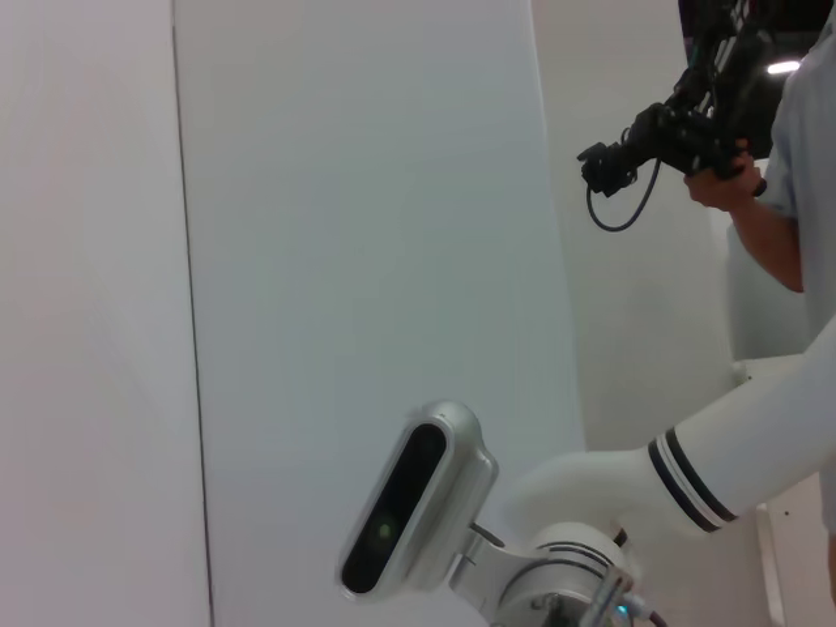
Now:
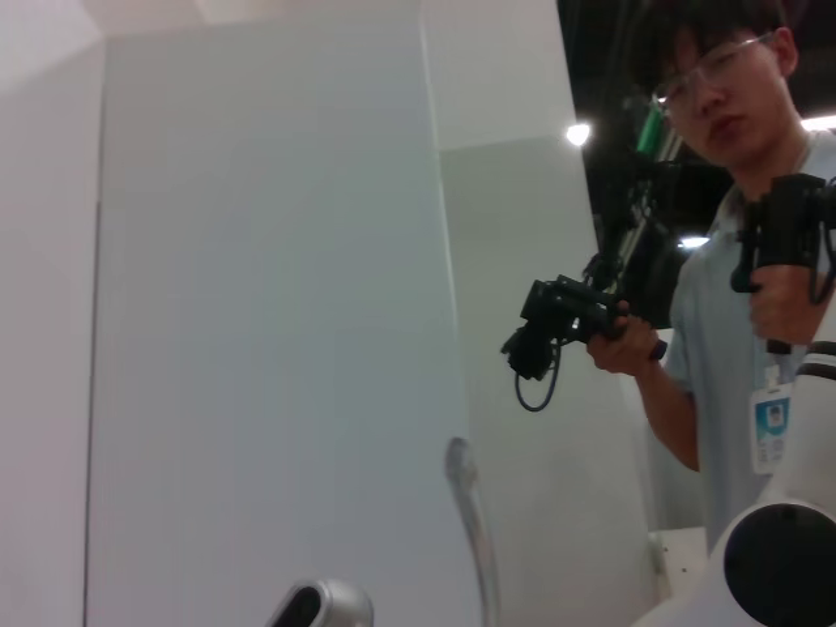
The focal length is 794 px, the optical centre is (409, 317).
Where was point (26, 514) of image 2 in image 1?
[136, 334]
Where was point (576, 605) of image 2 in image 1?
[653, 430]
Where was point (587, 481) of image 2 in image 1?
[667, 312]
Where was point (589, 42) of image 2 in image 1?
out of view
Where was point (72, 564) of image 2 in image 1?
[181, 383]
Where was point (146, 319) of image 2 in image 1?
[230, 146]
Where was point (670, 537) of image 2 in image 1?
[755, 366]
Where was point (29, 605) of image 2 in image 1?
[146, 417]
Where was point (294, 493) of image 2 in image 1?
[384, 316]
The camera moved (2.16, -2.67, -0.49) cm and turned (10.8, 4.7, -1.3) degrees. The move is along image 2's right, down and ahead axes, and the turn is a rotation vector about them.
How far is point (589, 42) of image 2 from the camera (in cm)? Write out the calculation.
In image 1: out of view, so can't triangulate
Depth by eye ≈ 373.6 cm
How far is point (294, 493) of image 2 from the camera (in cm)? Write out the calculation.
In image 1: (384, 316)
Lens distortion: small
Without the rotation = (384, 316) rotated by (-10.8, -4.7, 1.3) degrees = (316, 467)
Parallax in y = 467 − 493 = -26 px
Pixels from centre = 467 − 317 = 150 px
Depth = (focal length × move down − pixels from centre × move ahead) ÷ parallax = (794 × (-2.67) − 150 × (-0.49)) ÷ (-26) = (-2119.98 − (-73.5)) ÷ (-26) = -2046.48 ÷ (-26) = 78.7 cm
